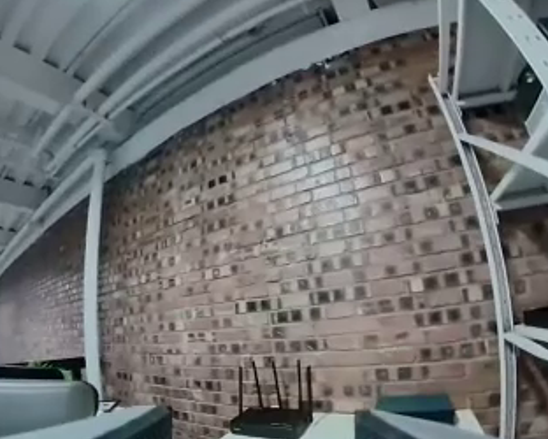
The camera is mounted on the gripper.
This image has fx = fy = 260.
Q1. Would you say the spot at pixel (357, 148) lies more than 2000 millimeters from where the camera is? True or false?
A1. false

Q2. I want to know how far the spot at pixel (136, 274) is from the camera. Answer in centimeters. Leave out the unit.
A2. 149.9

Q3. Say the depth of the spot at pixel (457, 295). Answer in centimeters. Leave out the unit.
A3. 77.5

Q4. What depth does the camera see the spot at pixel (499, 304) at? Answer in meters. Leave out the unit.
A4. 0.662

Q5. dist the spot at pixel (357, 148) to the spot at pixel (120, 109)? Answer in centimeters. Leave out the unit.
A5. 151.3

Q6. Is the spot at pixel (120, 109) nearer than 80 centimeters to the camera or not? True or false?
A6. false

